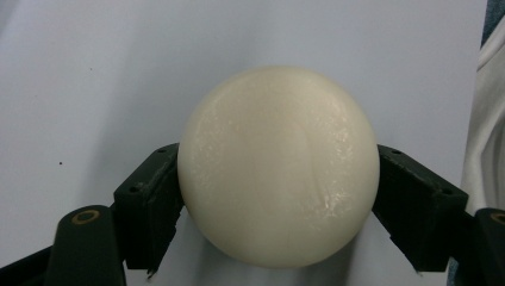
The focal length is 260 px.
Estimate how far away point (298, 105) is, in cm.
7.2
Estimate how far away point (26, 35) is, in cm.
12.6
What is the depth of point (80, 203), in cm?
11.6
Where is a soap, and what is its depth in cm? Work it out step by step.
Position in the image: (278, 160)
Edges: (178, 167), (378, 167)
Size in the image = 378 - 178 = 200 px
Physical size: about 5.7 cm
Depth = focal length * physical size / size in the image = 260 * 5.7 / 200 = 7.4 cm
